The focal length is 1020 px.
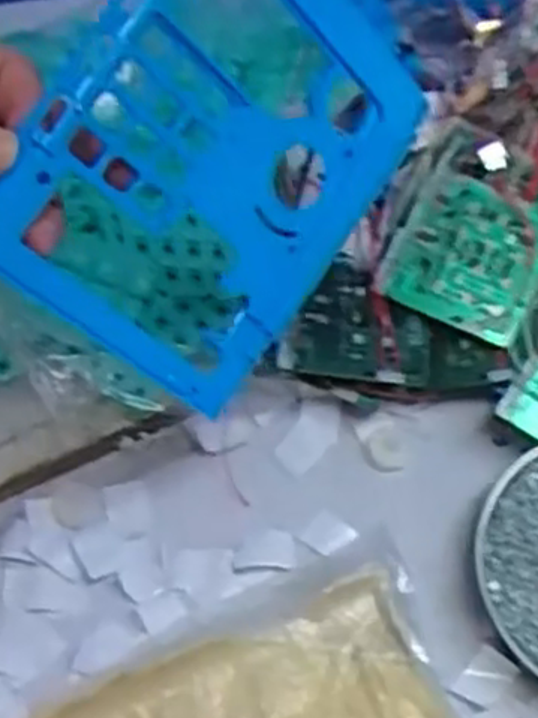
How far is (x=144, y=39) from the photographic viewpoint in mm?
361

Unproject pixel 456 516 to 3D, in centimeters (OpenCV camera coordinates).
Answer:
(9.3, 7.8, 49.6)

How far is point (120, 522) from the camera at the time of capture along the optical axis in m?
0.502

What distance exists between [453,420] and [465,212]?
0.104m

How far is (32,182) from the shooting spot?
0.360m

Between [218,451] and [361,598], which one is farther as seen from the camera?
[218,451]

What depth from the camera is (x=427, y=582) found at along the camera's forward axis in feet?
1.575

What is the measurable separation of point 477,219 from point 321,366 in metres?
0.109

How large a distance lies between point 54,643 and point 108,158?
0.737 ft

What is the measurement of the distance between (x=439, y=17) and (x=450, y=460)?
308mm

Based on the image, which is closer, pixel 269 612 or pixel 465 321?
pixel 269 612

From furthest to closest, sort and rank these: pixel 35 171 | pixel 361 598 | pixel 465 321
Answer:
1. pixel 465 321
2. pixel 361 598
3. pixel 35 171

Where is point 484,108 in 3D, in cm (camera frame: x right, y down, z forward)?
(10.8, -12.5, 51.9)

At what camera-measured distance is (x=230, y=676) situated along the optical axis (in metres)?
0.427

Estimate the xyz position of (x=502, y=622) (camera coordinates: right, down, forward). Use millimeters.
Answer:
(106, 119, 448)

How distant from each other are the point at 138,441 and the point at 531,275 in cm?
21.3

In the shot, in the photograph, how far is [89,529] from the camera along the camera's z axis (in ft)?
1.636

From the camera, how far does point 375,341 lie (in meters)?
0.500

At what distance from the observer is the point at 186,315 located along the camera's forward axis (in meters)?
0.532

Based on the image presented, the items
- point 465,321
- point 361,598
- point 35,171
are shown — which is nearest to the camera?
point 35,171

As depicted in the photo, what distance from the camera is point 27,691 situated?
0.452 meters

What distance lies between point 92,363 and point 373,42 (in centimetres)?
19.9

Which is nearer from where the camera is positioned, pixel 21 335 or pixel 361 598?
pixel 361 598
